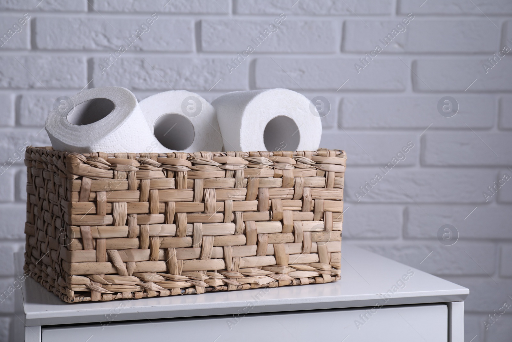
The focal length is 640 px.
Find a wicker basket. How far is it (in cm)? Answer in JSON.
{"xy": [180, 221], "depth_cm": 65.1}
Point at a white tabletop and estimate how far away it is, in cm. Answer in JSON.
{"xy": [332, 295], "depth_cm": 67.0}
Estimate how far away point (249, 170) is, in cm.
67.3
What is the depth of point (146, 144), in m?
0.678
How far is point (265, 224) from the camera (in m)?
0.683
